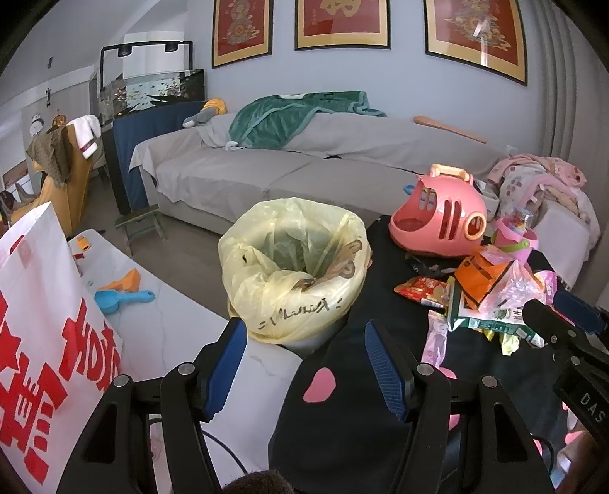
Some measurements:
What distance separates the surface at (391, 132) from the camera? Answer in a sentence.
The depth of the surface at (391, 132) is 1173 mm.

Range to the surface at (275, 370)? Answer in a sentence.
From the viewpoint of this photo, the surface at (275, 370) is 340 mm away.

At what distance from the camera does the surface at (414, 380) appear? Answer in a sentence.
The distance between the lens and the surface at (414, 380) is 67 mm.

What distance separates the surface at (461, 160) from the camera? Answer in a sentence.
The surface at (461, 160) lies at roughly 1013 mm from the camera.

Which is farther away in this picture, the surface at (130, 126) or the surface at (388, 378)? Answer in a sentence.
Depth comparison of the surface at (130, 126) and the surface at (388, 378): the farther is the surface at (130, 126).

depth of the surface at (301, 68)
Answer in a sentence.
Looking through the camera, the surface at (301, 68) is about 1378 mm away.

